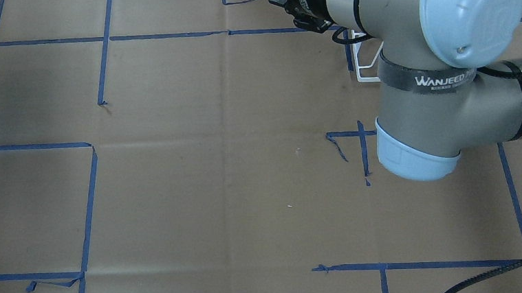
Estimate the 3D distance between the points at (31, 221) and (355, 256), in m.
0.554
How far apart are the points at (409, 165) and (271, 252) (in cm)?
39.7
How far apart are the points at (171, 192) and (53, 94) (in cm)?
31.9
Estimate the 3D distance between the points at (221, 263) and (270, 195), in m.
0.144
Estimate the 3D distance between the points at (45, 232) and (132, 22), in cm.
46.1
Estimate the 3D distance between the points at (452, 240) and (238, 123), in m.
0.412
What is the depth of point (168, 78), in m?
0.945
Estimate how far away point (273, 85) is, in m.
0.924
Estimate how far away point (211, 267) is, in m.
0.790
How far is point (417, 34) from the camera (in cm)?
37.4
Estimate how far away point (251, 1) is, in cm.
101.0
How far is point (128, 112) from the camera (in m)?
0.918
